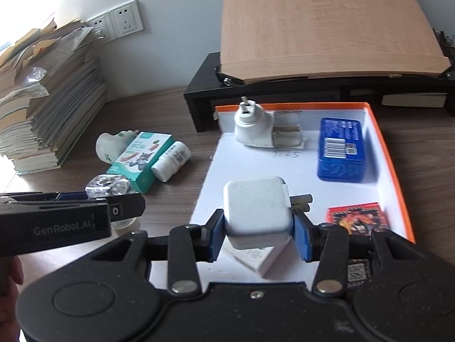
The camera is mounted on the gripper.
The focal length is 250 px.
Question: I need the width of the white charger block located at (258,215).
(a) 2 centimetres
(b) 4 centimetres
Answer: b

